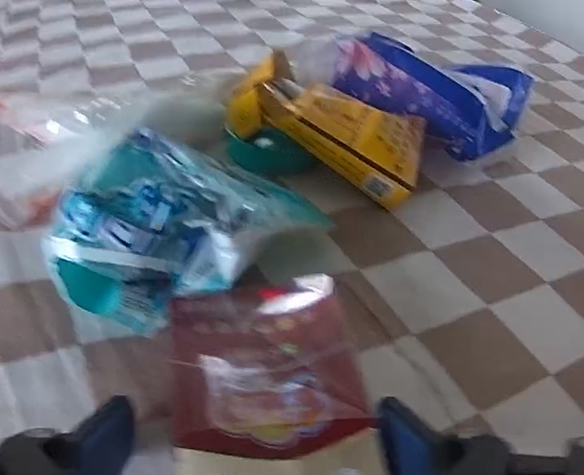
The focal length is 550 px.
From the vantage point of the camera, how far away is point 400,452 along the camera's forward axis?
111mm

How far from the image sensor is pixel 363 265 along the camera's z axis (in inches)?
8.95

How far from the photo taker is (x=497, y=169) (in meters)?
0.307

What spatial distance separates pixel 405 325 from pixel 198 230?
84 millimetres

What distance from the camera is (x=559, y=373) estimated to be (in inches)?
7.33

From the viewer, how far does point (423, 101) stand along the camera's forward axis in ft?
0.925

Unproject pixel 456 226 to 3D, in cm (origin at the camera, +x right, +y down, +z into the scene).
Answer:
(7.8, -0.6, 25.5)

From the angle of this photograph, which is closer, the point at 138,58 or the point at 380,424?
the point at 380,424

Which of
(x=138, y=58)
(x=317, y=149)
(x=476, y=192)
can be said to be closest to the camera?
(x=317, y=149)

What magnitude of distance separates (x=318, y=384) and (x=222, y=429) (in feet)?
0.083

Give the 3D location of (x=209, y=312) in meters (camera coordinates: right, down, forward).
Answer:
(-0.022, 0.020, 0.146)

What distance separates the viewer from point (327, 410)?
0.120 meters

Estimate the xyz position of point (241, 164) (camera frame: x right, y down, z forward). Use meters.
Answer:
(-0.025, -0.037, 0.277)

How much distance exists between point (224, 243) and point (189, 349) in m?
0.051

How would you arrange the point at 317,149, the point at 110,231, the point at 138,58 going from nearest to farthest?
the point at 110,231 → the point at 317,149 → the point at 138,58

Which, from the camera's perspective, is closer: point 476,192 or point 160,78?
point 476,192

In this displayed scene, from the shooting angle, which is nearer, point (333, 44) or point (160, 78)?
point (333, 44)

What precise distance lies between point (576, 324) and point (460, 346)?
5.9 cm

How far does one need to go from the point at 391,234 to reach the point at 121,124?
12.6 cm

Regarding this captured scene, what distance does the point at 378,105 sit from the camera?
28.5 cm

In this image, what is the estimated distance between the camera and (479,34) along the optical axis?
546 mm

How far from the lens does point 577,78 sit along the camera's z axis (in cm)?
47.1

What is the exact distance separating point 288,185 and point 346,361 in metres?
0.150
